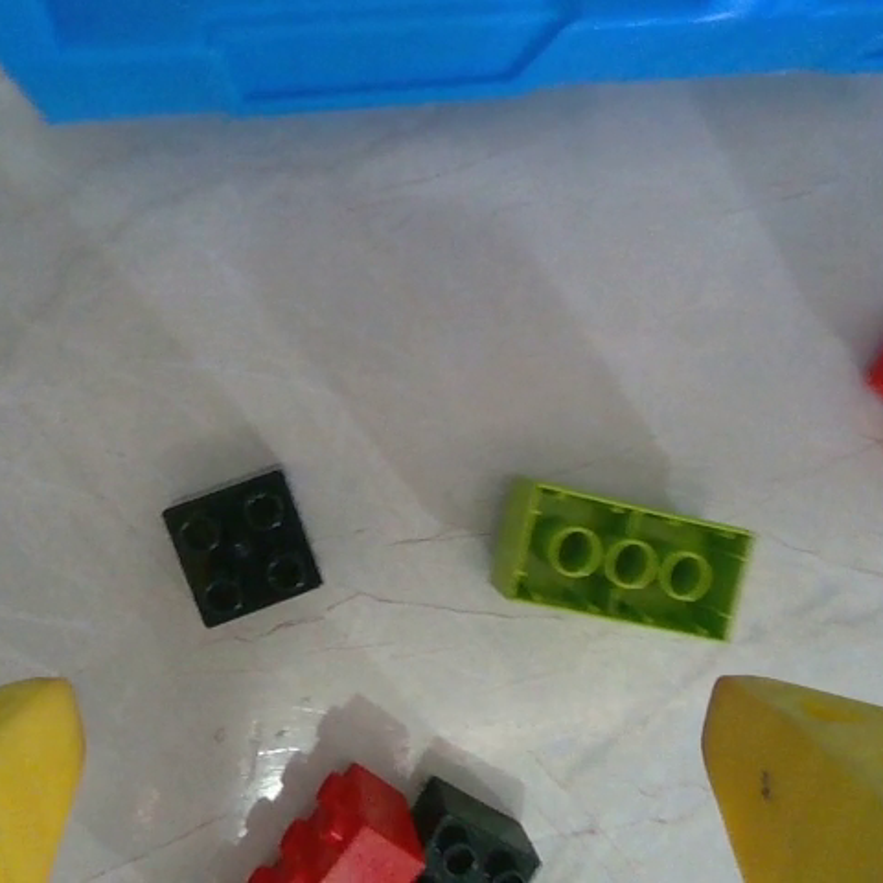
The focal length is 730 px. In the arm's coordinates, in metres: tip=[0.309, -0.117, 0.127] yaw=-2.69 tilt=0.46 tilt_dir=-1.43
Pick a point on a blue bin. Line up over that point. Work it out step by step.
Blue bin: pixel (91, 59)
Spot straight below the gripper: (327, 565)
Error right in the image ~ -0.048 m
Error up in the image ~ 0.107 m
Image right, in the arm's axes = (cos(yaw), sin(yaw)) = (cos(-2.69), sin(-2.69)) = (-0.900, -0.436)
Image up, in the arm's axes = (-sin(yaw), cos(yaw)) = (0.436, -0.900)
Move = error right * image right + error up * image up = -0.048 * (-0.900, -0.436) + 0.107 * (0.436, -0.900) = (0.090, -0.075) m
Target = tip + move = (0.309, -0.117) + (0.090, -0.075) = (0.399, -0.192) m
Length of the move = sqrt(0.090**2 + (-0.075)**2) = 0.117 m
Lined up already (within 0.02 m)? 0.117 >= 0.02, so no
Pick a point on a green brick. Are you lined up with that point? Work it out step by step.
Green brick: pixel (585, 552)
Spot straight below the gripper: (327, 565)
Error right in the image ~ 0.066 m
Error up in the image ~ 0.005 m
Image right, in the arm's axes = (cos(yaw), sin(yaw)) = (cos(-2.69), sin(-2.69)) = (-0.900, -0.436)
Image up, in the arm's axes = (-sin(yaw), cos(yaw)) = (0.436, -0.900)
Move = error right * image right + error up * image up = 0.066 * (-0.900, -0.436) + 0.005 * (0.436, -0.900) = (-0.057, -0.033) m
Target = tip + move = (0.309, -0.117) + (-0.057, -0.033) = (0.252, -0.150) m
Length of the move = sqrt((-0.057)**2 + (-0.033)**2) = 0.066 m
Lined up (within 0.02 m)? 0.066 >= 0.02, so no
